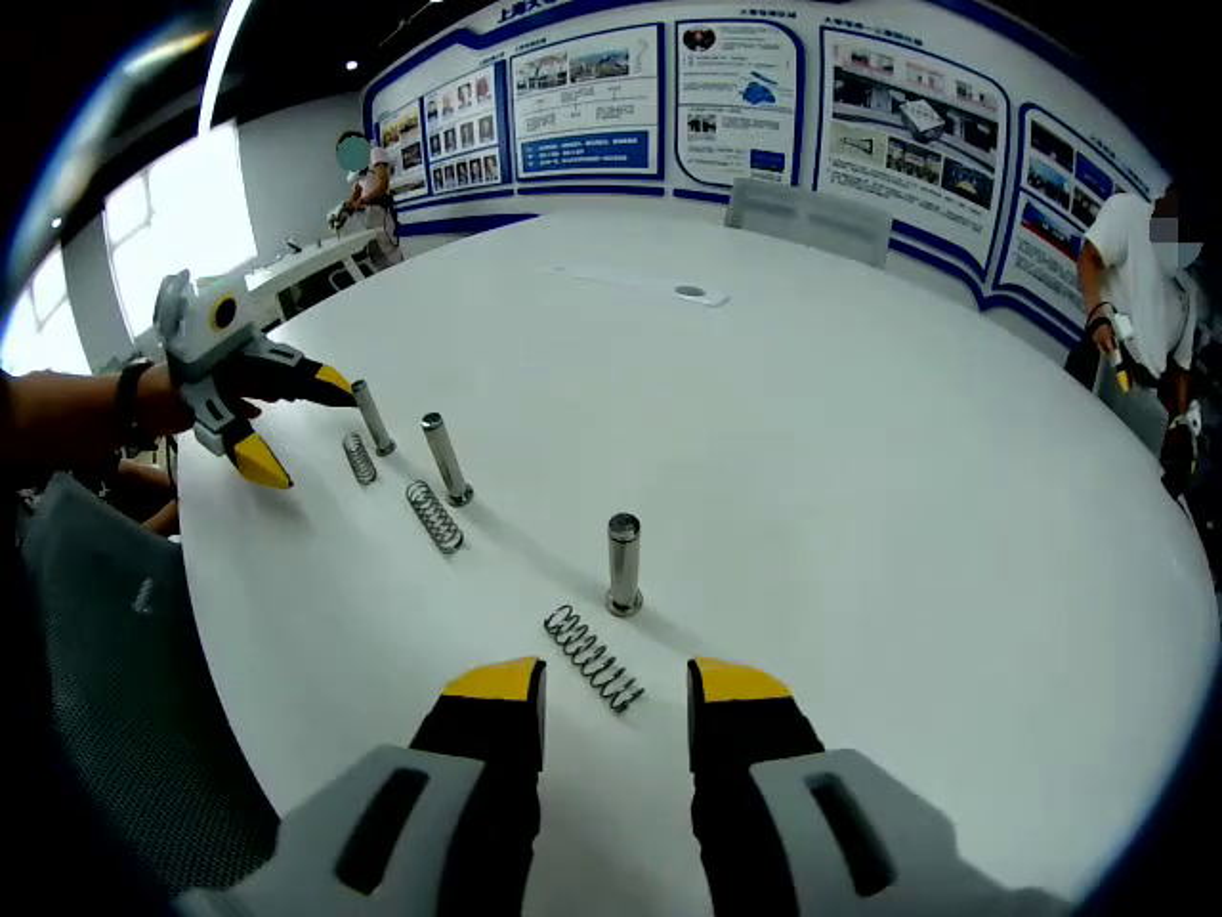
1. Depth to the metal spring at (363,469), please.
236 mm.
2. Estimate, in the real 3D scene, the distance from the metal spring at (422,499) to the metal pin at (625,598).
132 mm.
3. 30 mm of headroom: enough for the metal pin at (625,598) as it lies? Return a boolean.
False
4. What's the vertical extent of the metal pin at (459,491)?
56 mm.
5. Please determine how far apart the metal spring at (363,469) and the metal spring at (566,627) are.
180 mm.
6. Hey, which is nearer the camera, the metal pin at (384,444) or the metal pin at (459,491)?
The metal pin at (459,491).
